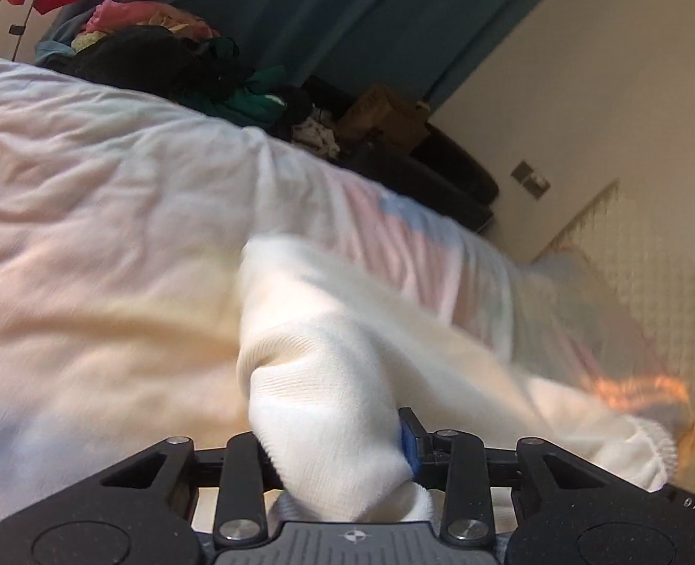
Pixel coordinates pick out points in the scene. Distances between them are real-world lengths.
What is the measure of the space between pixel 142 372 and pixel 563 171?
1.493 m

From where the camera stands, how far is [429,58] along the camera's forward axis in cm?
151.5

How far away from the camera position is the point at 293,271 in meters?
0.199

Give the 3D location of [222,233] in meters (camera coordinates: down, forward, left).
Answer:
(-0.041, 0.306, 0.101)

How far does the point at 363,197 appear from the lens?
21.16 inches

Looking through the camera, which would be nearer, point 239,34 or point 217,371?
point 217,371

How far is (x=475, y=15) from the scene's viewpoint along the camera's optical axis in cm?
138.6

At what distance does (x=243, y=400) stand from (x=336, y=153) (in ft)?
3.573

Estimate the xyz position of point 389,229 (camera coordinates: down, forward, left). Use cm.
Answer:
(-7.1, 51.5, -5.5)

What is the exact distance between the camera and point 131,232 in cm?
24.1

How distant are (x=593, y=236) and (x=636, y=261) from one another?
17.9 cm

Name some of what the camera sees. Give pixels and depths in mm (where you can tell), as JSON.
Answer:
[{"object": "quilted cream headboard", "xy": [667, 292], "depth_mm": 943}, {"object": "cream knit sweater", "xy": [354, 355]}, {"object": "ribbed hem", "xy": [649, 445]}]

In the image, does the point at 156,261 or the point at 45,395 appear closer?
the point at 45,395

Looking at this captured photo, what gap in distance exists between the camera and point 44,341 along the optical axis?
0.486 ft

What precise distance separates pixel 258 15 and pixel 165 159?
3.873 ft

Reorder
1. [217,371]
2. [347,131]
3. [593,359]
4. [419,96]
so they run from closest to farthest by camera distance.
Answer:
1. [217,371]
2. [593,359]
3. [347,131]
4. [419,96]

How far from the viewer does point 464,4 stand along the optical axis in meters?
1.333

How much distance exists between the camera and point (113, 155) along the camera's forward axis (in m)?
0.282
